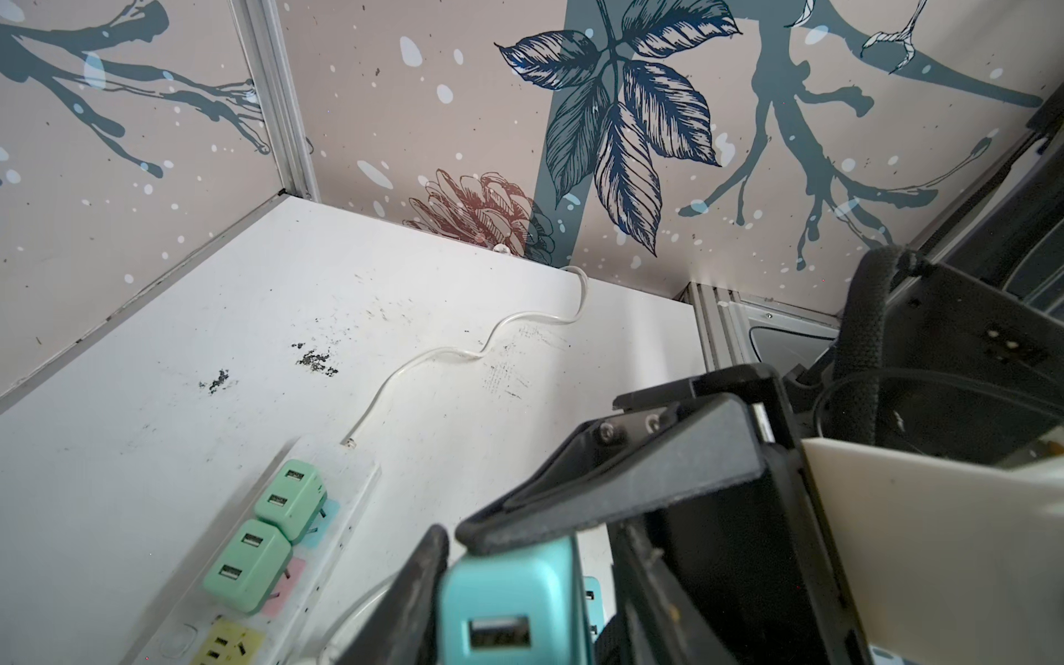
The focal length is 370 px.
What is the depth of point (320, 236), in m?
0.576
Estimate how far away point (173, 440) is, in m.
0.348
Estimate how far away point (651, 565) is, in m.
0.076
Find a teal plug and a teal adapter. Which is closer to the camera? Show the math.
Teal plug: pixel (245, 571), depth ≈ 23.3 cm
Teal adapter: pixel (290, 502), depth ≈ 26.3 cm
Compare the depths: 23.3 < 26.3
Answer: teal plug
